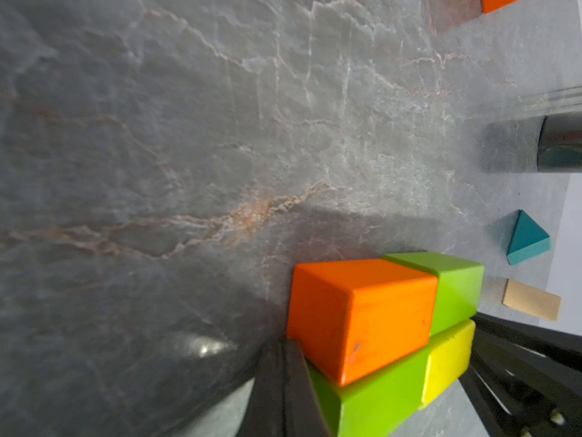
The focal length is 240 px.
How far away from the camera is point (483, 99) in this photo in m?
0.196

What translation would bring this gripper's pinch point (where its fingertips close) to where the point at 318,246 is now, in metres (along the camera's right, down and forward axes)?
(0.018, -0.038, 0.011)

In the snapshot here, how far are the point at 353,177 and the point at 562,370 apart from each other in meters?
0.123

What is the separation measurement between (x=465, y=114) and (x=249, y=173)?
0.177 m

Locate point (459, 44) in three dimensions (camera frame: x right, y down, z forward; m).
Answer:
(0.106, -0.103, 0.162)

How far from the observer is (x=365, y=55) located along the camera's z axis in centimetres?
10.9

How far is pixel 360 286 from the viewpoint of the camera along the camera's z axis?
0.081 m

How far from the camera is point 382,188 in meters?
0.130

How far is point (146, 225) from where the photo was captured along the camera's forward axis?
2.54 inches

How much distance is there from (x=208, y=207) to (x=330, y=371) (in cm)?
6.3

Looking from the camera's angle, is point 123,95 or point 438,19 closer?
point 123,95

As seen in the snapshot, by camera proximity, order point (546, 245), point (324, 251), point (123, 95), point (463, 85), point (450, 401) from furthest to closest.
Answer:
point (546, 245)
point (450, 401)
point (463, 85)
point (324, 251)
point (123, 95)

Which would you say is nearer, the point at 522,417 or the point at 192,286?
the point at 192,286

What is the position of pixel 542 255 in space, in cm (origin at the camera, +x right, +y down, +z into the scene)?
(41.8, 5.8, 43.9)

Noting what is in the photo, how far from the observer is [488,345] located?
14.7 centimetres

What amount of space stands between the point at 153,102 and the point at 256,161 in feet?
0.111

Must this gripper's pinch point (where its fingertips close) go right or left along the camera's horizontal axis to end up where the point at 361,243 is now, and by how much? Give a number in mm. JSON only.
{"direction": "right", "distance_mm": 41}

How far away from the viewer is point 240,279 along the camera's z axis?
0.085m

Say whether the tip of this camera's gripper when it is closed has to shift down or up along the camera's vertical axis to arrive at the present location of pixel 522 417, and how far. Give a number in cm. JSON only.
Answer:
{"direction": "down", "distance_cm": 4.5}

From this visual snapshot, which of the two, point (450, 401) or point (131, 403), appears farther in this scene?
point (450, 401)

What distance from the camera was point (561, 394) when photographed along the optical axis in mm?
114

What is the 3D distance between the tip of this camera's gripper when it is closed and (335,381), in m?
0.026

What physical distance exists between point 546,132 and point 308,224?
1.244ft

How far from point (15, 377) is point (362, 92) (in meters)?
0.141

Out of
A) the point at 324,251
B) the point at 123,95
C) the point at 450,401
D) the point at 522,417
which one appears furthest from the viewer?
the point at 450,401

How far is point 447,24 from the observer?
0.150 metres

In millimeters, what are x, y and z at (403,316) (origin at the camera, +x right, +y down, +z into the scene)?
(42, 34, 96)
